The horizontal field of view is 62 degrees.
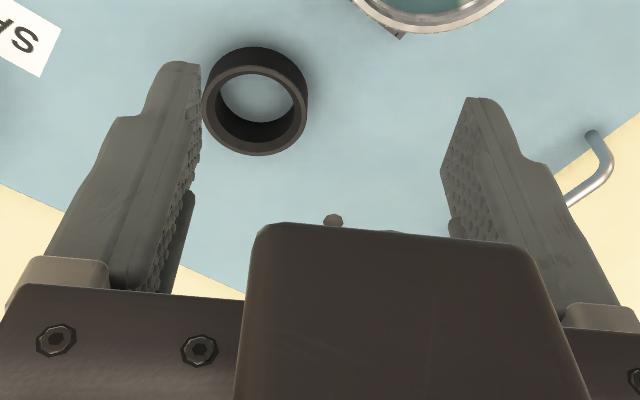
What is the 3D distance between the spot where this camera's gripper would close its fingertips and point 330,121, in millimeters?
168

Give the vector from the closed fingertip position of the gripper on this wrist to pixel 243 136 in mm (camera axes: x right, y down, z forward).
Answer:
(-47, -14, 152)

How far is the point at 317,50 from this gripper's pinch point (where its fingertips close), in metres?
0.148

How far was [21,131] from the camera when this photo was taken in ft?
1.073

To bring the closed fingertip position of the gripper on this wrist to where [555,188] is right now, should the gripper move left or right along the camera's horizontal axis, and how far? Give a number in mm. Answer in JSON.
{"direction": "right", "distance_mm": 51}

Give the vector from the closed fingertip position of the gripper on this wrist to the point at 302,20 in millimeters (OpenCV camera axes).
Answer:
(-12, -72, 124)

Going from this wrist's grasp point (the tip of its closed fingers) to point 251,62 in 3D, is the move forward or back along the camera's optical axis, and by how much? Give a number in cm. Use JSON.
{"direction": "forward", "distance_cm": 11.6}

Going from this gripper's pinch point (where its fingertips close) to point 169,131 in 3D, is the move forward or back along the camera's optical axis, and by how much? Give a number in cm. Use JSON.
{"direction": "back", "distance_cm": 3.8}

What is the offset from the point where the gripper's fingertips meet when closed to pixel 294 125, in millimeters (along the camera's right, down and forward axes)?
(-17, -19, 140)

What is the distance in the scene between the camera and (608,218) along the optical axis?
39.3cm

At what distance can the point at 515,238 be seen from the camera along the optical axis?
10.9 cm

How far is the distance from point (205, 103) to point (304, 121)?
5.4 cm

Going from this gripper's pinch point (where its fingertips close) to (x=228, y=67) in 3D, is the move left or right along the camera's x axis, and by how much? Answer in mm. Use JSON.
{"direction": "left", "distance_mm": 50}

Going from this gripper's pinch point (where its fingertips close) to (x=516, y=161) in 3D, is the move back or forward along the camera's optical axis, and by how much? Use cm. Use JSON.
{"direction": "back", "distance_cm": 3.0}

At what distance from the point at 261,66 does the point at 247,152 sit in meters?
0.055

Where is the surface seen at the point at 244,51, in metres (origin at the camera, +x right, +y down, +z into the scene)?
(-0.040, -0.079, 0.282)

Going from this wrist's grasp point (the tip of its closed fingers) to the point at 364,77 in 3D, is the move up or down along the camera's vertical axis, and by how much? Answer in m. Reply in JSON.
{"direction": "up", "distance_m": 0.047}

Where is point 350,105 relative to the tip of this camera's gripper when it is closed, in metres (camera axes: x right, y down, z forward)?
(0.015, -0.033, 0.158)

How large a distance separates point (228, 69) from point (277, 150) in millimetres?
56

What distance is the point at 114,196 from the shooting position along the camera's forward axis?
10.0 cm
